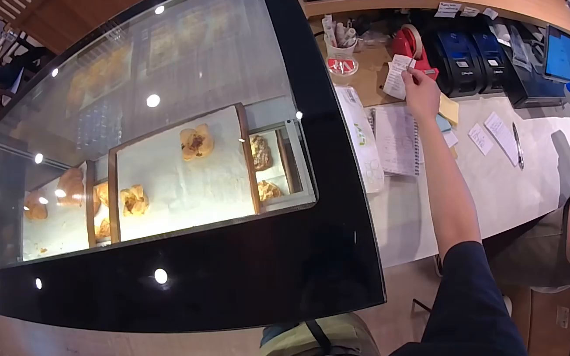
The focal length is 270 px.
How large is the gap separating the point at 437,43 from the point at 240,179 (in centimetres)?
61.4

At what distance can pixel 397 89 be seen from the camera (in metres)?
0.583

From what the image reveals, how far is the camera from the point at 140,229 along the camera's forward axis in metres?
0.523

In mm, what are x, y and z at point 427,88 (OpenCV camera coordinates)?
(299, -192, 486)

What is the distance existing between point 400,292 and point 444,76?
3.747ft

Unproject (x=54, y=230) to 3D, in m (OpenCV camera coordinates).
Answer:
(-0.678, 0.138, 0.566)

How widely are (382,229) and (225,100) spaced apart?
1438mm

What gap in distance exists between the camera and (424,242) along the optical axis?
0.541 metres

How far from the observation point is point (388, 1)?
1.600 ft

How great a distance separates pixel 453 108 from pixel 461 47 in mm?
174

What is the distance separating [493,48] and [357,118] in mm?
540

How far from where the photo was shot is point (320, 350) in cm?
43.0

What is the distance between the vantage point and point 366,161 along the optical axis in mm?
486

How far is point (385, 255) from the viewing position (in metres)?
0.548

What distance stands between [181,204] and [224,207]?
0.096 m

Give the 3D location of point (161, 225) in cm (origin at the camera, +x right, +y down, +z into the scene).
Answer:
(-26.0, 9.6, 51.8)

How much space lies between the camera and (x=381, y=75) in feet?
2.103

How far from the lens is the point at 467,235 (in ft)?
1.115
